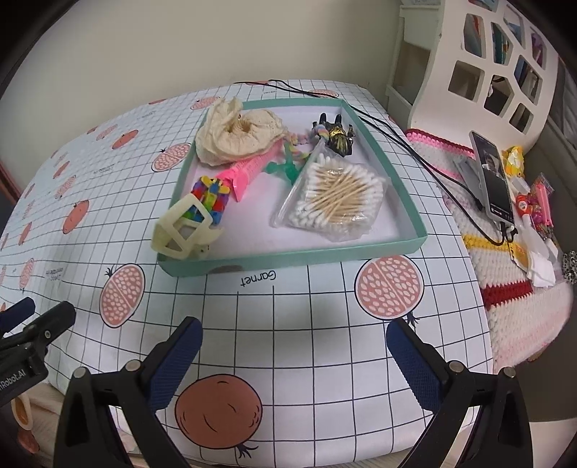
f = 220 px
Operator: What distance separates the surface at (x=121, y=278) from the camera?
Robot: 18 cm.
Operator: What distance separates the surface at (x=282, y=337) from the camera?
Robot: 16 cm.
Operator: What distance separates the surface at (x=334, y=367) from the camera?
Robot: 15 cm.
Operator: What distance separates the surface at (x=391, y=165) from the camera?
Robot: 21 cm.
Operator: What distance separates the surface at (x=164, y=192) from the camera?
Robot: 24 cm.
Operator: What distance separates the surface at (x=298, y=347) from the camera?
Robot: 16 cm.
